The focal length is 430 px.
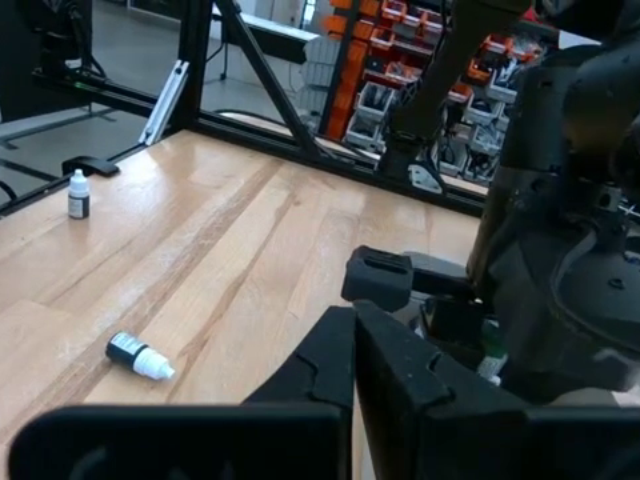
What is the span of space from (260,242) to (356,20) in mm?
2222

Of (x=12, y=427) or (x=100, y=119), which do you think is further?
(x=100, y=119)

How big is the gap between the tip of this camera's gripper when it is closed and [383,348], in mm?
31

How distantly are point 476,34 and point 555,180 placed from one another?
343 millimetres

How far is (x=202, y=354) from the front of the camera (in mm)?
314

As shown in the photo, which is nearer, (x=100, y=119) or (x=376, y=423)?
(x=376, y=423)

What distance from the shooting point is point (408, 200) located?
0.689 metres

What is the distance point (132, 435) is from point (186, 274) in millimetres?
370

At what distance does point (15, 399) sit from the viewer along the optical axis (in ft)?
0.811

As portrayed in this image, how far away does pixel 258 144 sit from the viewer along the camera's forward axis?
71.0 cm

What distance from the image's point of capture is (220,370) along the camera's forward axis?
12.01 inches

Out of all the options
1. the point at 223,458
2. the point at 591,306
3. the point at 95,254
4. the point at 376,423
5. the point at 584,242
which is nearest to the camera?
the point at 223,458

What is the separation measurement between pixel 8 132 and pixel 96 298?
257.8 centimetres

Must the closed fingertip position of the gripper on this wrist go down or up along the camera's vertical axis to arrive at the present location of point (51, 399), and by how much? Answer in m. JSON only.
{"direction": "down", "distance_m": 0.077}

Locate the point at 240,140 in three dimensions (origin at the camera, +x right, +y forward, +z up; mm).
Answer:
(-132, 712, 164)

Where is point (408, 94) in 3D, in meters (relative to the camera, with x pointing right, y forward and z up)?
(0.127, 0.628, 0.211)

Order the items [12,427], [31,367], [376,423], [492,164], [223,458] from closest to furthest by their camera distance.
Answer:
1. [223,458]
2. [376,423]
3. [12,427]
4. [31,367]
5. [492,164]

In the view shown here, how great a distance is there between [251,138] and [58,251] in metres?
0.396

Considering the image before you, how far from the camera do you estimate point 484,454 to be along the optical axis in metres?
0.043

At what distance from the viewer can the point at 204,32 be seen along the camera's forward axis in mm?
656

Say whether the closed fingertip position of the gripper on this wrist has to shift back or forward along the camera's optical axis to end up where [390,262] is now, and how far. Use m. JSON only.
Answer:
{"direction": "forward", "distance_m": 0.122}

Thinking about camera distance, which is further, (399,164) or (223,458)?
(399,164)

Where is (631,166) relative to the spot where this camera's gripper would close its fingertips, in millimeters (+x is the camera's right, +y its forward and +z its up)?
(92, 31, 43)

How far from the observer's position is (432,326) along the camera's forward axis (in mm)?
232

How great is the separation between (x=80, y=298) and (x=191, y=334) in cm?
9.2

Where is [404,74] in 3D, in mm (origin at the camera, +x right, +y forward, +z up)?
(455, 2347, 897)

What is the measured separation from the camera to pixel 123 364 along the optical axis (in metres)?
0.284
